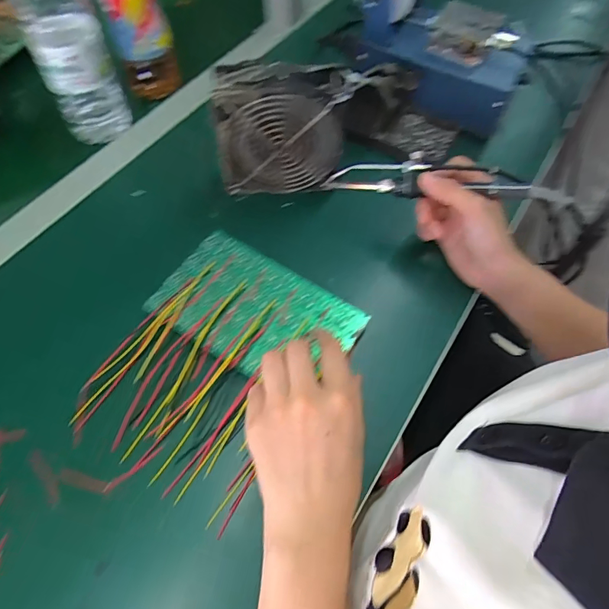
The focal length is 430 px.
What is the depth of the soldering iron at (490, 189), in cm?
38.9
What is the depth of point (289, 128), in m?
0.40
